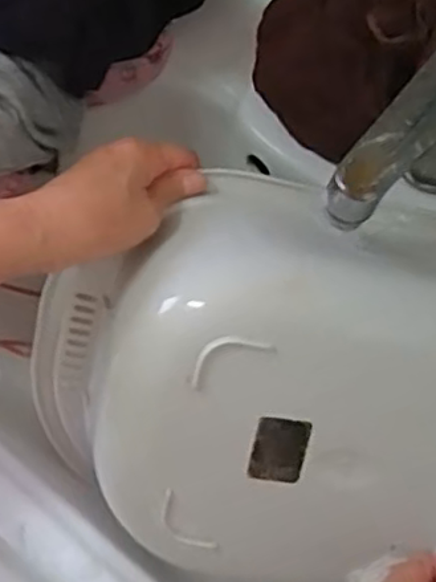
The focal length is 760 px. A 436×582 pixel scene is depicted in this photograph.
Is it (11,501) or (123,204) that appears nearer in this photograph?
(123,204)

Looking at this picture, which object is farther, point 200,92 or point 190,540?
point 200,92

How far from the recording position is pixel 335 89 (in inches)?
19.99

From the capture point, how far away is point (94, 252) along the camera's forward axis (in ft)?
1.331

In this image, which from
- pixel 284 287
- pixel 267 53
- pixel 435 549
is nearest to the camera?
pixel 284 287

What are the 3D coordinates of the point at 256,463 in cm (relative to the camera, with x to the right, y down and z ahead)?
(2.1, 9.3, 41.1)

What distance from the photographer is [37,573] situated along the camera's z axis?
443 millimetres

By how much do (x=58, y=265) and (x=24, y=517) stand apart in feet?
0.543

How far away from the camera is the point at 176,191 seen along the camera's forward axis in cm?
44.7

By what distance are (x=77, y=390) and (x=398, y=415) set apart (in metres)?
0.205

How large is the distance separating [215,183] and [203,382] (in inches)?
5.08

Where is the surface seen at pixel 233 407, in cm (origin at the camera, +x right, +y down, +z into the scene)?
(0.8, 6.1, 40.0)

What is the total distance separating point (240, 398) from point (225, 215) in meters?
0.109

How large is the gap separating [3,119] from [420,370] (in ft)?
0.929

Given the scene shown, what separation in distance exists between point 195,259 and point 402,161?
0.403ft

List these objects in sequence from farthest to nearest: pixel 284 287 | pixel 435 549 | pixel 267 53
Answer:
pixel 267 53
pixel 435 549
pixel 284 287

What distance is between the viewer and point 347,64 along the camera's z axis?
0.492 meters

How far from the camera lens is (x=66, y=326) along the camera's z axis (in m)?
0.474

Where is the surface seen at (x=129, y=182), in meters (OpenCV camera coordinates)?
(-0.048, -0.059, 0.407)

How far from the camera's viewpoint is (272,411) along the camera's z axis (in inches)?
15.78

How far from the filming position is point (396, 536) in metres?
0.436

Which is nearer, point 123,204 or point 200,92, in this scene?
point 123,204

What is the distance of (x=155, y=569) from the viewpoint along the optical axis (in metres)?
0.469
